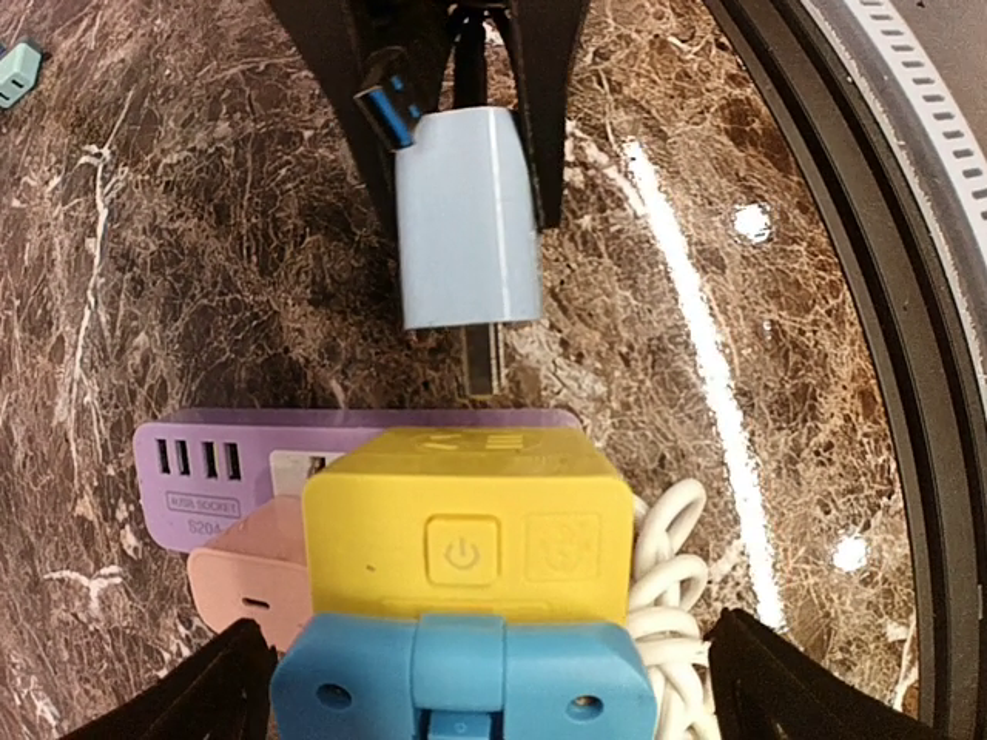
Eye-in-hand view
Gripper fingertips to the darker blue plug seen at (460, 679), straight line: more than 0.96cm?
yes

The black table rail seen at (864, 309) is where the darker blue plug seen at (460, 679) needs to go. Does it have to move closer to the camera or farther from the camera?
farther

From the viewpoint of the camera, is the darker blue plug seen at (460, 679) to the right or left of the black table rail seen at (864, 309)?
left

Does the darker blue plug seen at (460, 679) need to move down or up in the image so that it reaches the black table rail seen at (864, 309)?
up

